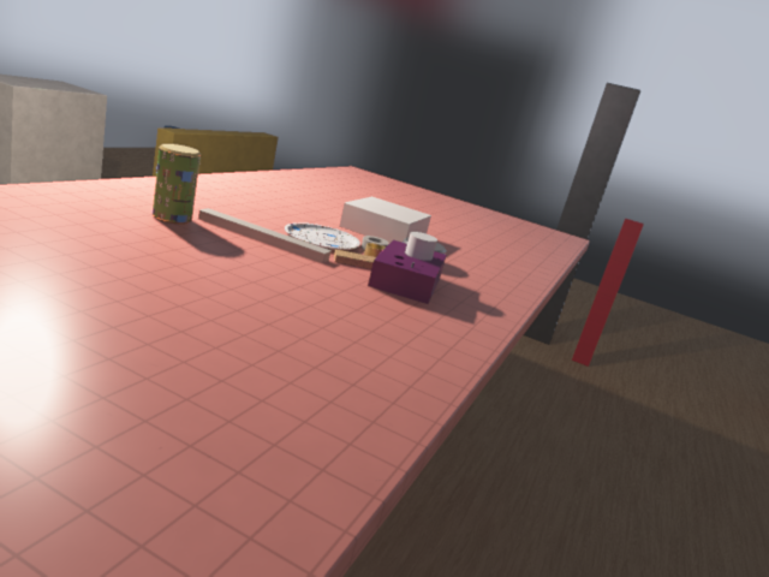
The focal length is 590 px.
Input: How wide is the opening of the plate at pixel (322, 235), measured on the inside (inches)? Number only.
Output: 5.3
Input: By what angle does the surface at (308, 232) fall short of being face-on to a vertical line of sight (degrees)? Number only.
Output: 2
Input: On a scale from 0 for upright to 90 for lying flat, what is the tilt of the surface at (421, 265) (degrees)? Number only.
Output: 89
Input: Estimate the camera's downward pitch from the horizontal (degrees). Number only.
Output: 19
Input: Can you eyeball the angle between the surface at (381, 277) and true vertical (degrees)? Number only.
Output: 0
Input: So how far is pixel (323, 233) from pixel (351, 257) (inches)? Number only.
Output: 6.6
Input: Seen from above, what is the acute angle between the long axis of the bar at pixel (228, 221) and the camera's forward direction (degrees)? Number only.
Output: 73
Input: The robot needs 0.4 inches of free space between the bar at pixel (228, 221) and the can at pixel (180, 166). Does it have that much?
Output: Yes.
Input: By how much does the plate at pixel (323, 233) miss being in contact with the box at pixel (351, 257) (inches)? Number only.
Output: 0.8
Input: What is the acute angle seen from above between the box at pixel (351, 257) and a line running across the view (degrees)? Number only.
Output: 6
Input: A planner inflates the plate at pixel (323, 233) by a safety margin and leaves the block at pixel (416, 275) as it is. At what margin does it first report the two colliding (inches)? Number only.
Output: 2.6
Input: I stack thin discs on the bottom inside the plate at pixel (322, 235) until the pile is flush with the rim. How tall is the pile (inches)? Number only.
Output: 0.3
